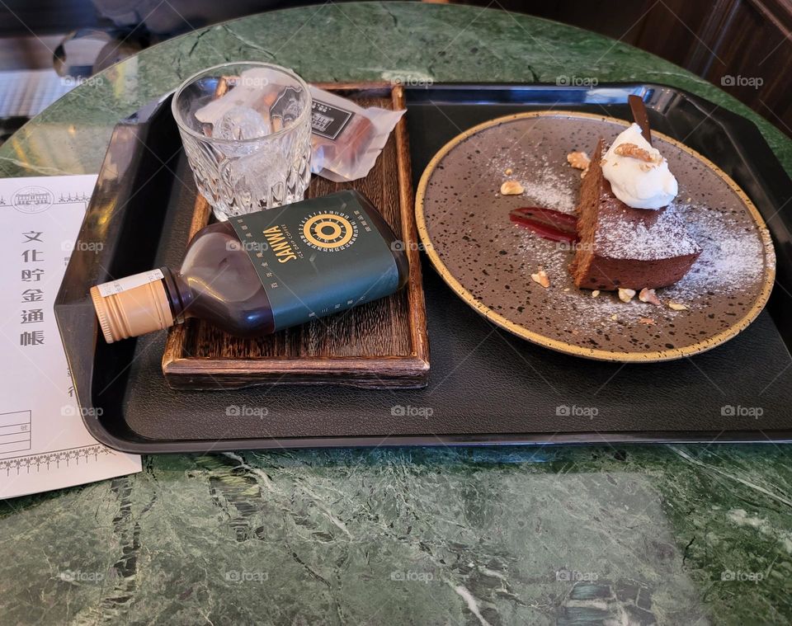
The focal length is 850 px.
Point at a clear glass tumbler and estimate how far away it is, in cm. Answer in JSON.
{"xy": [247, 136], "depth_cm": 51.4}
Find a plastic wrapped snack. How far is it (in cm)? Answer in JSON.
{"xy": [330, 123], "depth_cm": 55.8}
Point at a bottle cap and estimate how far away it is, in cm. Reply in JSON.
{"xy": [133, 311], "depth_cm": 42.4}
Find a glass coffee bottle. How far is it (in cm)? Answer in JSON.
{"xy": [264, 272], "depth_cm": 44.1}
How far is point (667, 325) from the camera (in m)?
0.48
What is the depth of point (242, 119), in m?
0.51
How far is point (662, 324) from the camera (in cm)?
48.0
